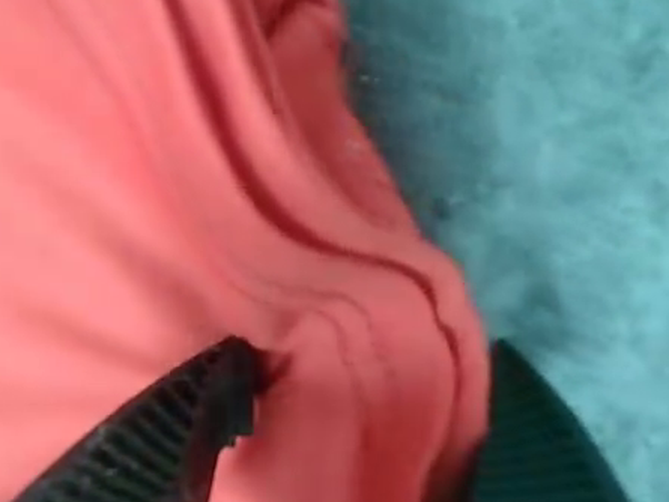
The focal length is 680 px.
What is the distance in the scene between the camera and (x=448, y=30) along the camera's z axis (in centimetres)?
10.0

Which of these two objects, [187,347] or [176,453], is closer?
[176,453]

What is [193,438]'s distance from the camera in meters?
0.100

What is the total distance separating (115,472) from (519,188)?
0.072m

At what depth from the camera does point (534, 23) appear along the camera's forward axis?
9.9cm

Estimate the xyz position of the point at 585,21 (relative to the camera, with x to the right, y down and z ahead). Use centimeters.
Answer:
(3.4, -3.2, 9.8)

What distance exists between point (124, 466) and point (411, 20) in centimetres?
7.6

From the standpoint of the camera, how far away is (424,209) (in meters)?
0.108

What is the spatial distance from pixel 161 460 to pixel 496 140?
68 millimetres

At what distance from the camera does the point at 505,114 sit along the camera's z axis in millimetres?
103

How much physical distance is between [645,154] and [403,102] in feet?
0.117

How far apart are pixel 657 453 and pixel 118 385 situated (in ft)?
0.306

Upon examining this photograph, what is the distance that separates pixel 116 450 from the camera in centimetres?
9.6

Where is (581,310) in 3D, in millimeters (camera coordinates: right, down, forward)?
(39, 10, 111)

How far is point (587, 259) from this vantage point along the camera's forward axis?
0.109 m

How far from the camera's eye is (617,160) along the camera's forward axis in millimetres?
103

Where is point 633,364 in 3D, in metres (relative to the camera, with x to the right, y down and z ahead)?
(0.048, 0.018, 0.113)

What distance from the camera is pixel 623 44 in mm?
98

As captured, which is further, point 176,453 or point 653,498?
point 653,498

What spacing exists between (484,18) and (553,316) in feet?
0.155
